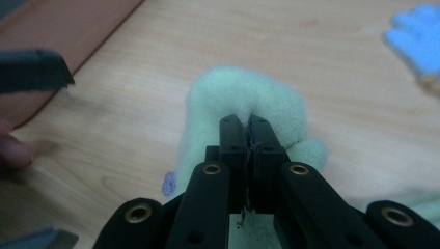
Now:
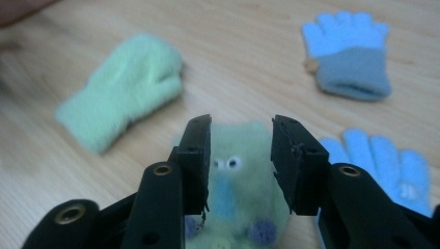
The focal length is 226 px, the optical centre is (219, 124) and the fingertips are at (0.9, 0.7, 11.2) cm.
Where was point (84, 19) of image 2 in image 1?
[119, 85]
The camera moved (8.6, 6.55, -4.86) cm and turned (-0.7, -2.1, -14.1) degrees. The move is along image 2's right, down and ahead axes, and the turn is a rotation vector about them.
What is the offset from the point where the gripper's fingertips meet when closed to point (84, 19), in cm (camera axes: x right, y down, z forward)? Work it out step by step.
Match in image 1: (119, 85)
Lens distortion: small
With the camera's turn undone = (119, 85) rotated by (0.7, 2.1, 14.1) degrees = (141, 61)
Parallax in x = 141 - 84 = 57 px
Pixels from centre = 141 - 219 = -78 px
Depth = (focal length × move right - pixels from centre × move ahead) / parallax = (226 × 8.6 - (-78) × (-4.86)) / 57 = (1943.6 - 379.08) / 57 = 1564.52 / 57 = 27.4 cm
Right of the camera ≈ -16.5 cm
Down from the camera ≈ -12.9 cm
From the fingertips = (right, down, depth) - fingertips = (-16.5, -12.9, 27.4) - (0.9, 0.7, 11.2) = (-17.4, -13.6, 16.2) cm
Would the fingertips close on that exact spot? no
